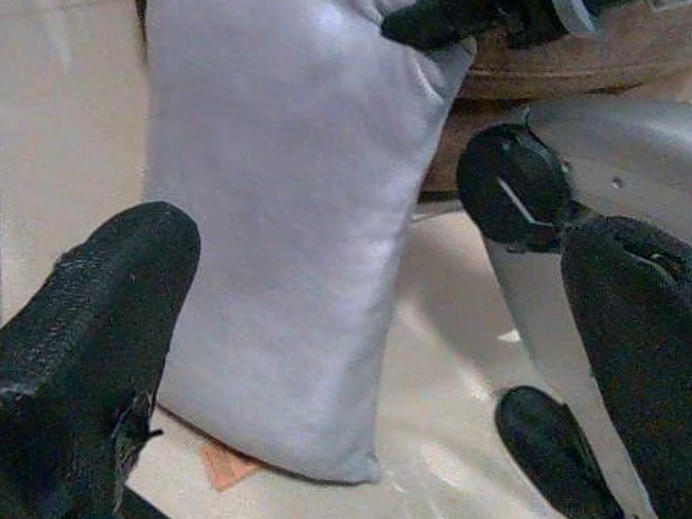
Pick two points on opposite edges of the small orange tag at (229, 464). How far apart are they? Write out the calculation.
True span ~ 4.0 cm
Edge pixels: (216, 443), (239, 481)
Span in the image = sqrt((239 - 216)**2 + (481 - 443)**2) = 44 px
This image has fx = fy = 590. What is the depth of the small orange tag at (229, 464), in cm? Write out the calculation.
Distance from the camera = focal length * true span / span in the image = 590 * 4.0 / 44 = 53.6 cm
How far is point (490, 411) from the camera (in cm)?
61.8
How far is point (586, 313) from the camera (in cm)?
9.4
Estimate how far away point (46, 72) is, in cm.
82.3
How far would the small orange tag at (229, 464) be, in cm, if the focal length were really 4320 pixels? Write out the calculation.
Distance from the camera = focal length * true span / span in the image = 4320 * 4.0 / 44 = 392.7 cm
